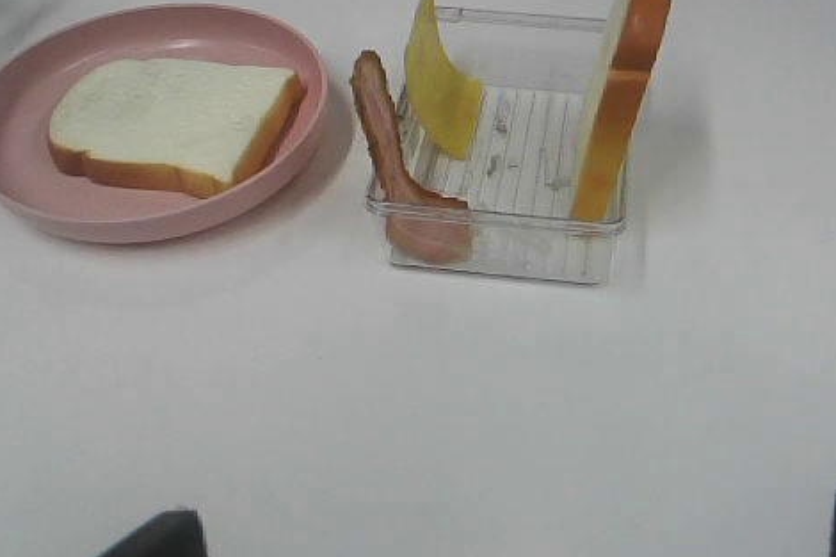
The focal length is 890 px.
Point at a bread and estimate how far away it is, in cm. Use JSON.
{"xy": [164, 123], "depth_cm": 51.4}
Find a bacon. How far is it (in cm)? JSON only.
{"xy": [438, 242], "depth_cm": 46.5}
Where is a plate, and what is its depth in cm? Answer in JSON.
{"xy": [6, 120], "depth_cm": 53.4}
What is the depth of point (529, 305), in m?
0.469
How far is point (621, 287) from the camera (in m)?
0.478
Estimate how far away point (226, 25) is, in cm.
59.2
